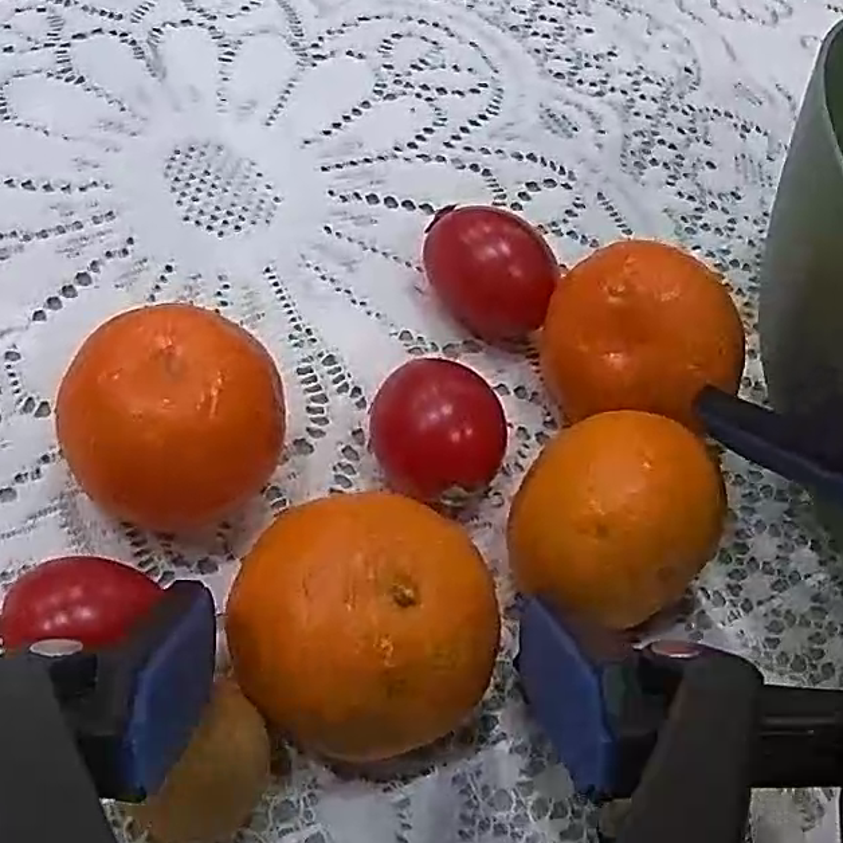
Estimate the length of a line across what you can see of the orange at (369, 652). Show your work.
True size ≈ 4.5 cm
Opposite edges: (334, 497), (393, 756)
Size in the image = √((393 - 334)² + (756 - 497)²) = 266 px
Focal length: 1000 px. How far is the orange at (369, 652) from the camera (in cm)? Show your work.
Depth = focal length × true size / size in the image = 1000 × 4.5 / 266 = 16.9 cm
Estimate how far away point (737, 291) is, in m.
0.280
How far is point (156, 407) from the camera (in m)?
0.177
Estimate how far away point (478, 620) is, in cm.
16.1
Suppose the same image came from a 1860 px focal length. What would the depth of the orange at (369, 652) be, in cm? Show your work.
Depth = focal length × true size / size in the image = 1860 × 4.5 / 266 = 31.5 cm
